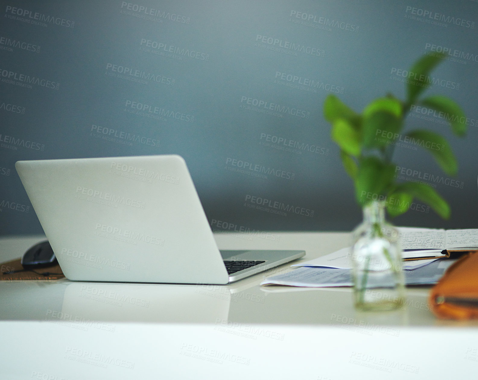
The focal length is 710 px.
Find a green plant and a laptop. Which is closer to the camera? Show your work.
Green plant: at (381, 139), depth ~ 85.5 cm
Laptop: at (132, 222), depth ~ 110.3 cm
Depths: 85.5 < 110.3
Closer to the camera: green plant
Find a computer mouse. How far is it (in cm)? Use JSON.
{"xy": [39, 256], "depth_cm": 139.5}
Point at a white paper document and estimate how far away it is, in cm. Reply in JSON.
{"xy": [346, 276], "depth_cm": 109.8}
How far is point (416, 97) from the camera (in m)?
0.84
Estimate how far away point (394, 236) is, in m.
0.92
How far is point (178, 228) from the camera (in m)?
1.07
